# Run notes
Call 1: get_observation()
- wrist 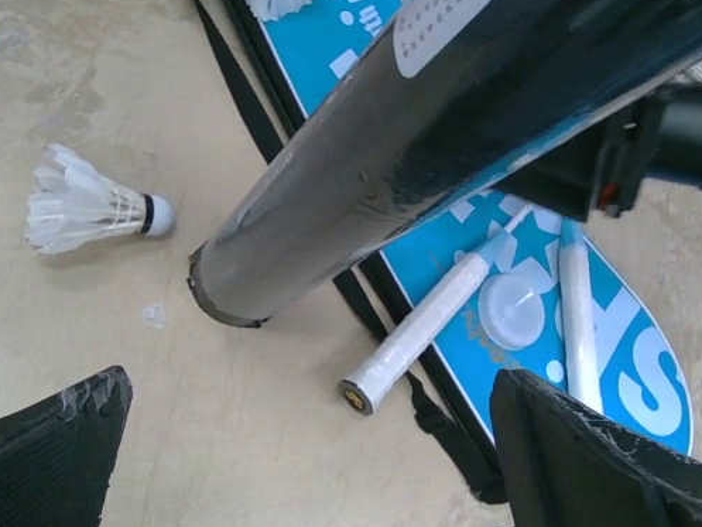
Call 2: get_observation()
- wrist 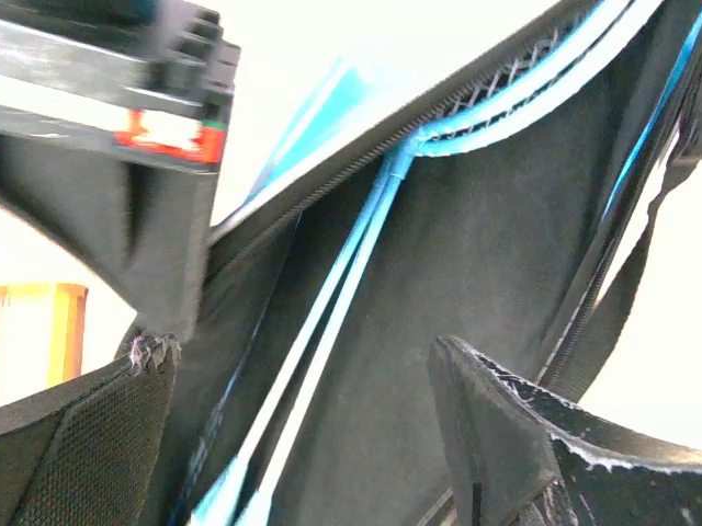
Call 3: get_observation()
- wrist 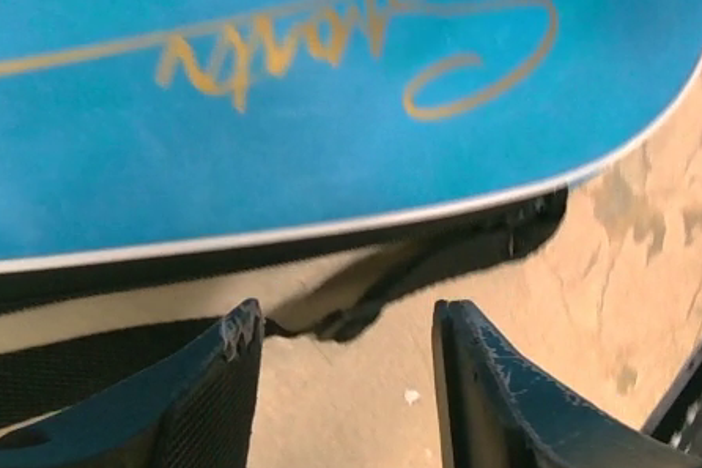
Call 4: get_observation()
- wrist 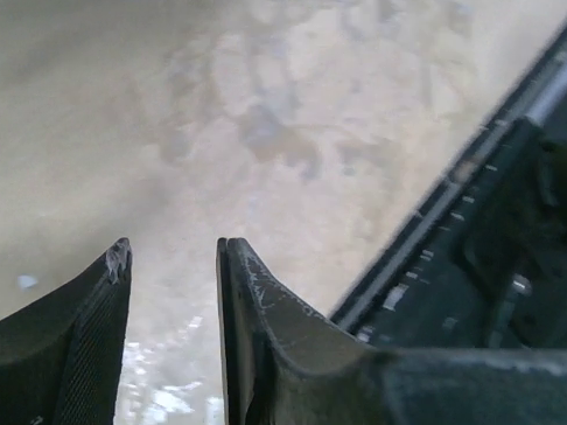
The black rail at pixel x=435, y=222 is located 0.177 meters from the end effector's fingertips.
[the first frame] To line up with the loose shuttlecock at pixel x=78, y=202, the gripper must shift left.
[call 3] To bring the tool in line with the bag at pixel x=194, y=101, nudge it left.
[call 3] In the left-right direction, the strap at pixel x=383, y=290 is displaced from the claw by 0.003 meters to the right.
